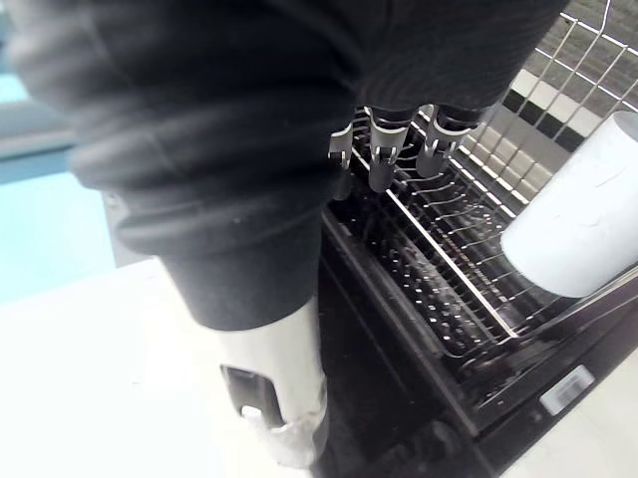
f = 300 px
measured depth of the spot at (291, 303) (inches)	3
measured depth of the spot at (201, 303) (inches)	3
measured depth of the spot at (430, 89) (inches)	3
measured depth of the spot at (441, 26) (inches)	2
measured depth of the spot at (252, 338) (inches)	3
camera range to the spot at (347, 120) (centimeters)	6
